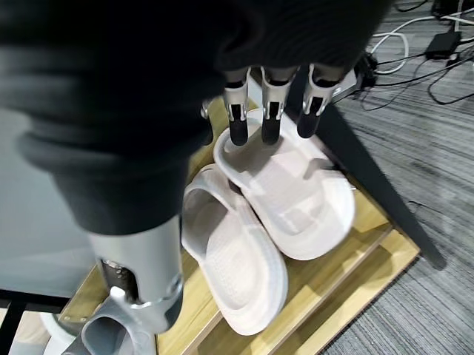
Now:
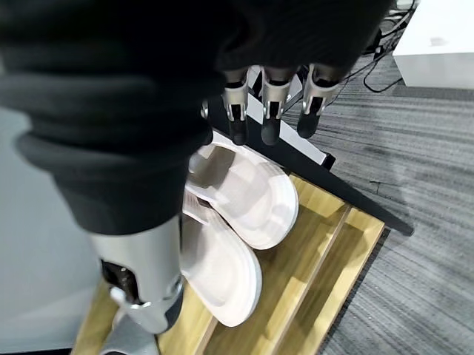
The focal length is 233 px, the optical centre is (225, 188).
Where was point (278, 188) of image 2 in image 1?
[333, 193]
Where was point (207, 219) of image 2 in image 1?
[236, 207]
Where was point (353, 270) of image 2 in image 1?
[369, 292]
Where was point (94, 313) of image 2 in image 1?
[94, 274]
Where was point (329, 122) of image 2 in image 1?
[378, 126]
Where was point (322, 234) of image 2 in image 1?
[351, 249]
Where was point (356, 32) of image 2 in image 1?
on the gripper
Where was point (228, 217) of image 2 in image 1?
[261, 212]
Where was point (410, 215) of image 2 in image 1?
[447, 248]
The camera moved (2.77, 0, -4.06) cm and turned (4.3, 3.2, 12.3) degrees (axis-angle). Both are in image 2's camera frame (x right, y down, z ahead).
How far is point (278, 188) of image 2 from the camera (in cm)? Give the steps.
In image 1: (333, 193)
Lens distortion: small
With the camera's turn undone = (333, 193) rotated by (-4.3, -3.2, -12.3) degrees = (318, 189)
Parallax in x = 318 - 278 = 40 px
Pixels from centre = 318 - 225 = 93 px
Depth = (focal length × move right - pixels from centre × move ahead) / parallax = (233 × 2.77 - 93 × (-4.06)) / 40 = (645.41 - (-377.58)) / 40 = 1022.99 / 40 = 25.6 cm
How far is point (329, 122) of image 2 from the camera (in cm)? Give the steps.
In image 1: (378, 126)
Lens distortion: small
With the camera's turn undone = (378, 126) rotated by (-4.3, -3.2, -12.3) degrees = (343, 118)
Parallax in x = 343 - 329 = 14 px
Pixels from centre = 343 - 225 = 118 px
Depth = (focal length × move right - pixels from centre × move ahead) / parallax = (233 × 2.77 - 118 × (-4.06)) / 14 = (645.41 - (-479.08)) / 14 = 1124.49 / 14 = 80.3 cm
